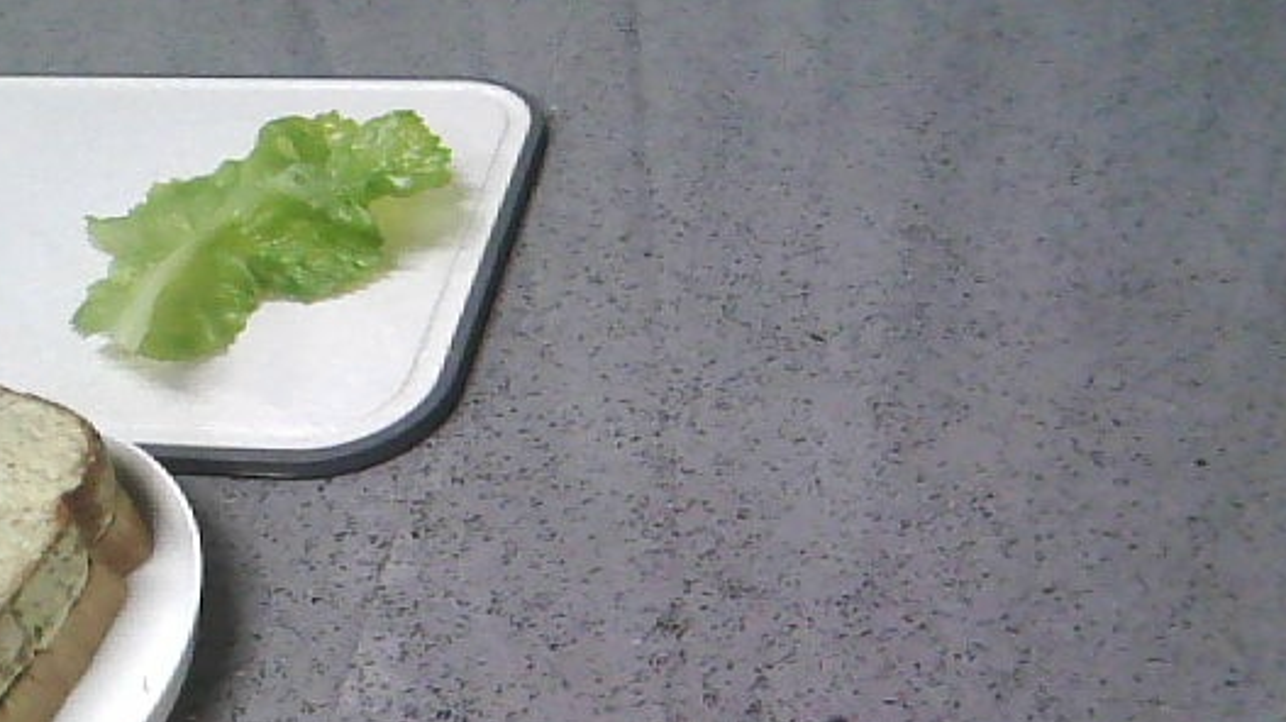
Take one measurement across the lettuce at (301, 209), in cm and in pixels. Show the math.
Real span: about 14.5 cm
Edge pixels: (73, 324), (438, 141)
Span in pixels = sqrt((438 - 73)^2 + (324 - 141)^2) = 408 px
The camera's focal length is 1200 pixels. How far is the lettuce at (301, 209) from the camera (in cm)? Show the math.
Distance = focal length * real span / span in pixels = 1200 * 14.5 / 408 = 42.6 cm
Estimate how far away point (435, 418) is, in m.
0.38
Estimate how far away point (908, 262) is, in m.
0.43
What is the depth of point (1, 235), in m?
0.47
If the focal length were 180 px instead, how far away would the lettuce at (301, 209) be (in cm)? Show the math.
Distance = focal length * real span / span in pixels = 180 * 14.5 / 408 = 6.4 cm
